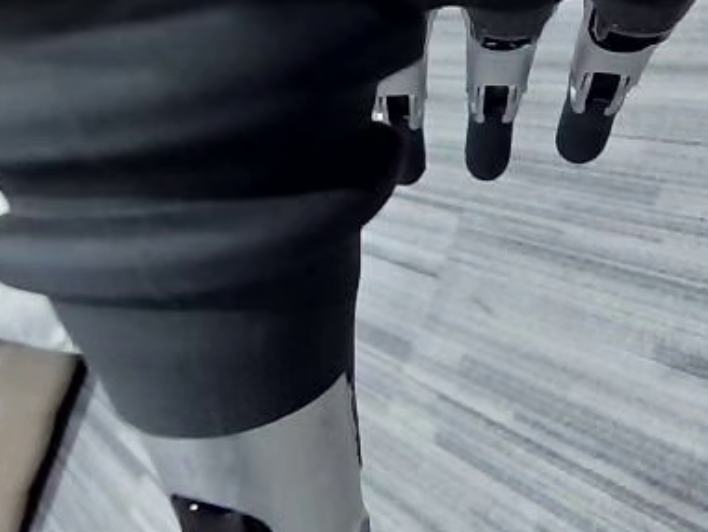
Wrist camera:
| the point at column 541, row 369 depth value | 63.4 centimeters |
| direct distance the point at column 562, row 209–the point at column 485, row 326 | 17.2 centimeters |
| the point at column 361, row 212 depth estimate | 6.3 centimeters |
| depth to the point at column 485, row 326 | 69.6 centimeters |
| estimated depth of the point at column 77, row 400 | 135.7 centimeters |
| the point at column 331, row 503 or the point at column 562, row 209 farther away | The point at column 562, row 209 |
| the point at column 144, row 146 depth value | 5.1 centimeters |
